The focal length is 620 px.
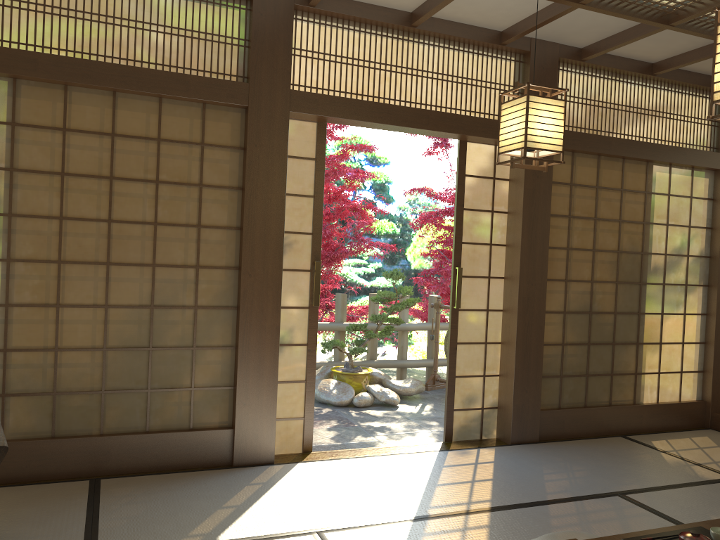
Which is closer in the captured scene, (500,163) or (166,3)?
(500,163)

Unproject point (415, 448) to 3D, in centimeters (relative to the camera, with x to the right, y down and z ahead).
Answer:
(39, 127, 441)

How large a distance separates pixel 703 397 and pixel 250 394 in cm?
401

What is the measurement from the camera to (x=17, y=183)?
3449mm

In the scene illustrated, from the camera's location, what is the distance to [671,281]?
527 cm

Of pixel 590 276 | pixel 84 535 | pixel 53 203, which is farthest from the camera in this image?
pixel 590 276

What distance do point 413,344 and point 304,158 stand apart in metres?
7.41

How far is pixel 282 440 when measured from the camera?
4.17 metres

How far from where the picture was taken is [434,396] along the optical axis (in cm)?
663

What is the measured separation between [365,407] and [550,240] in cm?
241

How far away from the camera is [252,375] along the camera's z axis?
388 cm

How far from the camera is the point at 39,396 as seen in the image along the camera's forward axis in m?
3.53

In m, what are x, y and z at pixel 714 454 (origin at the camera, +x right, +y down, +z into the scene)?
(2.60, 1.36, 4.58)

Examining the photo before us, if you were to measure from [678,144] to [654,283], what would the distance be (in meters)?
1.19

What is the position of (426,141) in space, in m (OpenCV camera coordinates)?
(1.18, -2.28, 11.09)

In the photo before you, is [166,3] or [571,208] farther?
[571,208]

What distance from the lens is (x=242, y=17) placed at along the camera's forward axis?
387cm

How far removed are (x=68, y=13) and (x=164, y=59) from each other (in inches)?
21.8

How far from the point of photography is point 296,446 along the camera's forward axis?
421cm

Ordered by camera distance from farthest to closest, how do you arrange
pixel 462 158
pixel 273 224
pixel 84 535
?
1. pixel 462 158
2. pixel 273 224
3. pixel 84 535

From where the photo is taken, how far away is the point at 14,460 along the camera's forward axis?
3.45 m

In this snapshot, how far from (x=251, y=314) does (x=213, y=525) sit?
128cm

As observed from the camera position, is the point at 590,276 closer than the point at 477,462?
No
